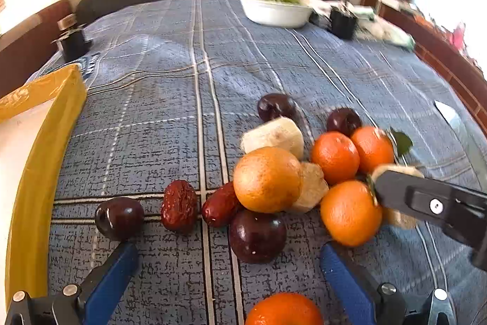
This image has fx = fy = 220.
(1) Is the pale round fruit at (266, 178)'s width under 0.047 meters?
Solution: yes
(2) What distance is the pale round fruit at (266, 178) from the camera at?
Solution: around 0.092 meters
